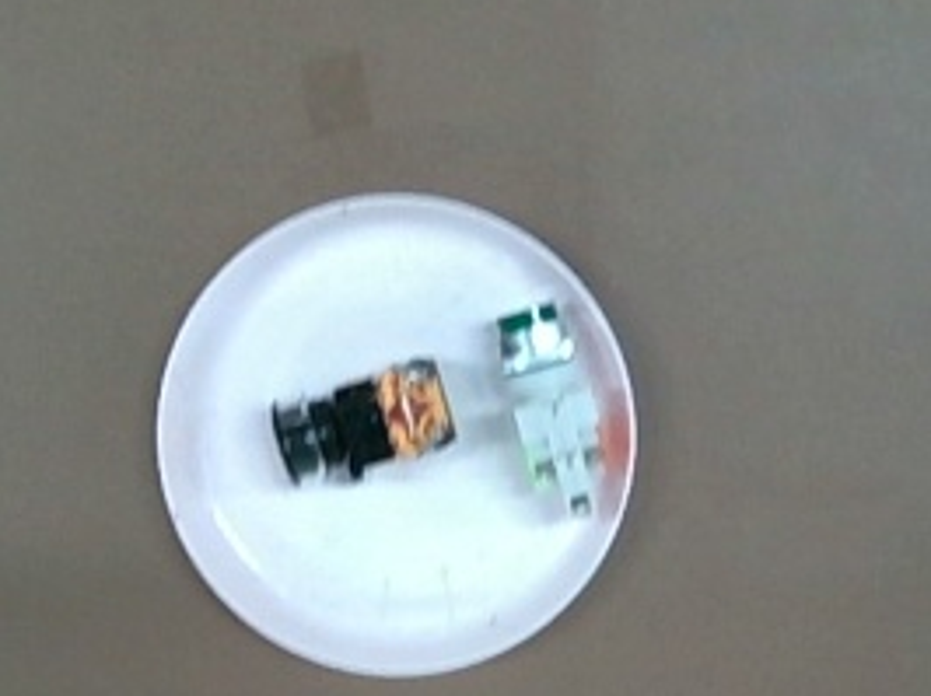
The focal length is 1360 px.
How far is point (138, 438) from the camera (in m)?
0.541
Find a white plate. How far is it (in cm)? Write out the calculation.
Location: (414, 571)
Opposite edges: (395, 194), (395, 673)
Apparent size = 673 − 194 = 479 px
True size ≈ 18.8 cm
Depth = focal length × true size ÷ apparent size = 1360 × 18.8 ÷ 479 = 53.4 cm
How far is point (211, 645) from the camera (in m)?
0.552
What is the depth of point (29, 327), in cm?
53.6
